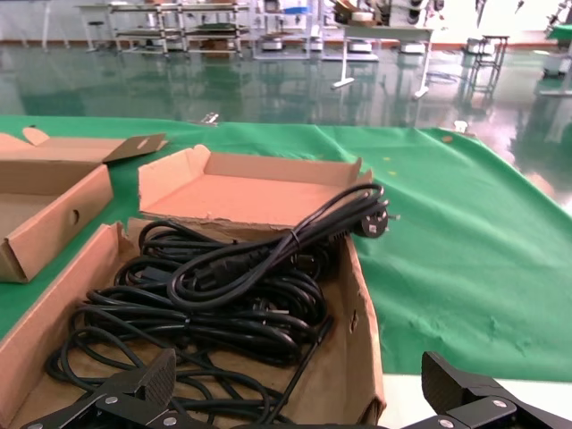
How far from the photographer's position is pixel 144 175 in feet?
1.370

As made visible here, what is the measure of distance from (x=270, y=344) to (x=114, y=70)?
4964 millimetres

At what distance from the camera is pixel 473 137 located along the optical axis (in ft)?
2.152

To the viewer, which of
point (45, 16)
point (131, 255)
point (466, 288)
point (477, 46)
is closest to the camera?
point (466, 288)

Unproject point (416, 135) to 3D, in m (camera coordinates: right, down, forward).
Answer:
(0.252, -0.158, 0.681)

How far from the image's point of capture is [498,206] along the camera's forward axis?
468mm

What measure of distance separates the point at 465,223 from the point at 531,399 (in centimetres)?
22.7

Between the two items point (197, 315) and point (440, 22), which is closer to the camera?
point (197, 315)

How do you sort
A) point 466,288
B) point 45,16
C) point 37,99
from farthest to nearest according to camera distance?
1. point 45,16
2. point 37,99
3. point 466,288

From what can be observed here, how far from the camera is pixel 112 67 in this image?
4386 mm

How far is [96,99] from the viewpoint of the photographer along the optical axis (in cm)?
336.7

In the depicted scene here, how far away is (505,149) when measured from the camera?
2.367 meters

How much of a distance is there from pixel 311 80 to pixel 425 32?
1367 millimetres

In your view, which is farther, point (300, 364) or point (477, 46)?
point (477, 46)

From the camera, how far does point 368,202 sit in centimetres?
32.0

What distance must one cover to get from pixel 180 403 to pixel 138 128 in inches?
24.85

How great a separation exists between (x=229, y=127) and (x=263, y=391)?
577mm

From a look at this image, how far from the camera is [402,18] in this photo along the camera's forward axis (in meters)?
2.686

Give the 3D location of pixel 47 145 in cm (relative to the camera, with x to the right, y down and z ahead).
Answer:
(-45.2, -13.4, 65.3)

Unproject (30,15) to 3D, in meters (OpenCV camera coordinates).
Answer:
(-3.701, -2.891, 4.994)

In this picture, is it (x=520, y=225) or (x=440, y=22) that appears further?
(x=440, y=22)

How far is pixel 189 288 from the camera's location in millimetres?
294

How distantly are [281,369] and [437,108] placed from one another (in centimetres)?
323.0
